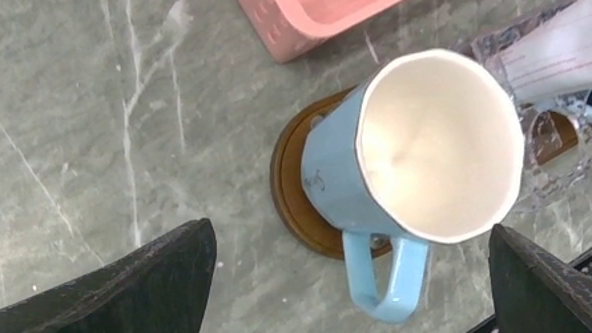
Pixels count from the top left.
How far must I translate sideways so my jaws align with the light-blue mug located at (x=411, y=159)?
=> Right 0.026 metres
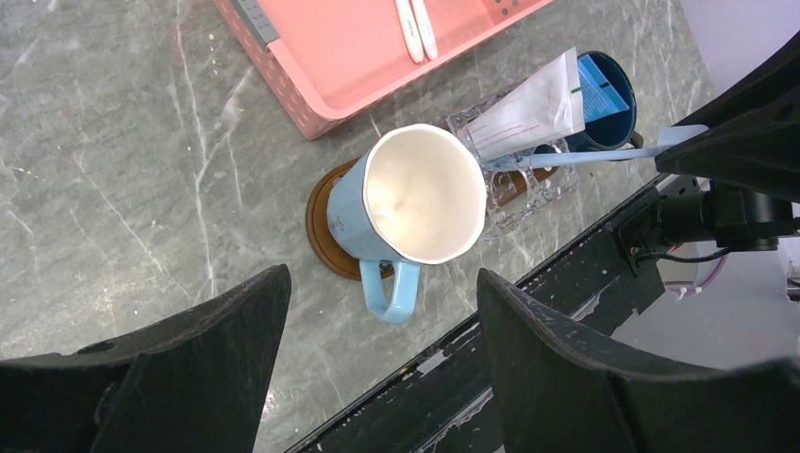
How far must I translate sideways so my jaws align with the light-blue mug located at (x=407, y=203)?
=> Right 0.011 metres
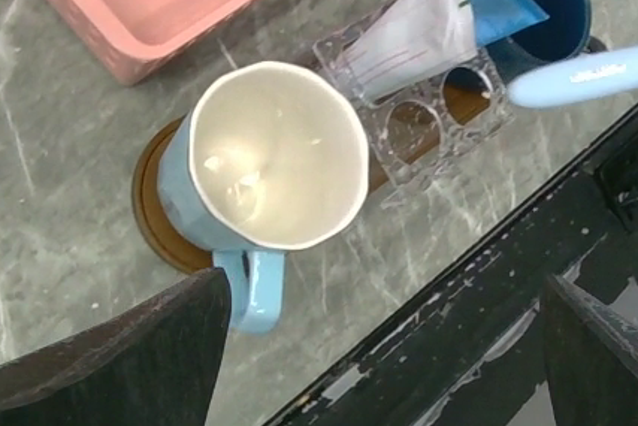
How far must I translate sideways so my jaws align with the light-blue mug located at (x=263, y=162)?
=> Left 0.076 metres
